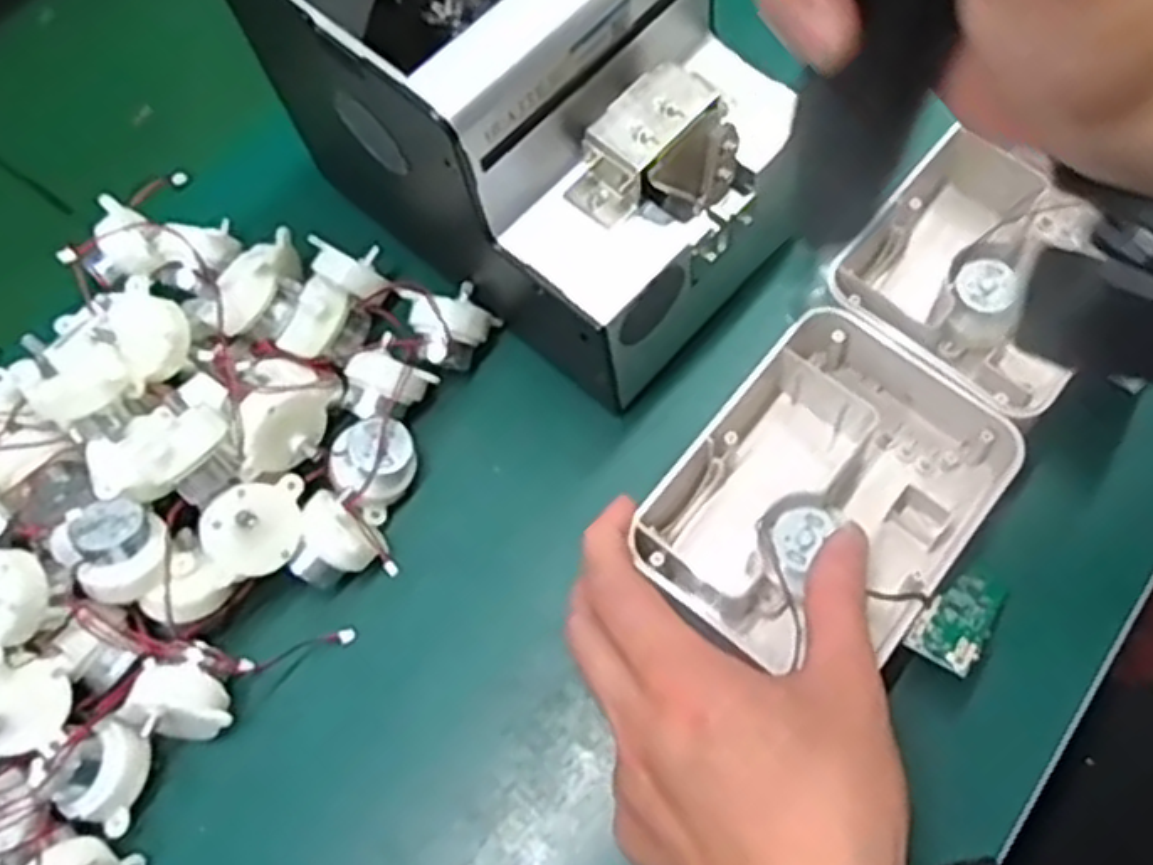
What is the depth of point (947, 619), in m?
0.372
